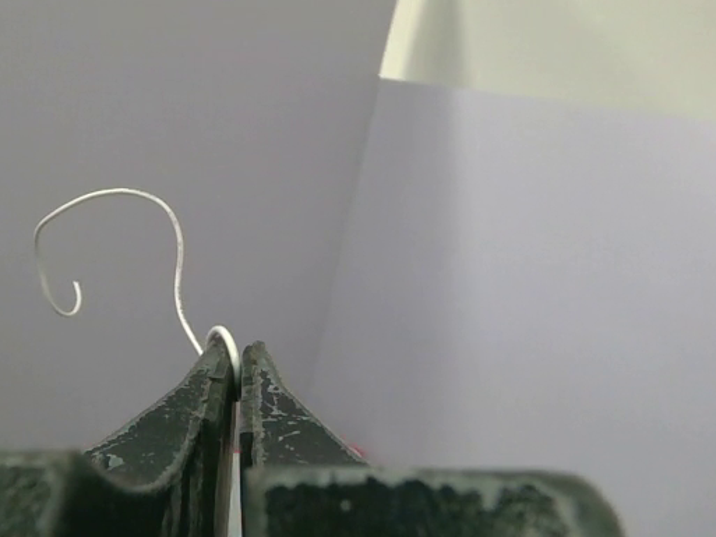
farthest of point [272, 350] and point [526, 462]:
point [272, 350]
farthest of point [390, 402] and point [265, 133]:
point [390, 402]
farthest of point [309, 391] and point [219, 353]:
point [309, 391]
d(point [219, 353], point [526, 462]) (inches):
34.2
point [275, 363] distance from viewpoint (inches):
42.4
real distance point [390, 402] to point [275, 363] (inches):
8.3
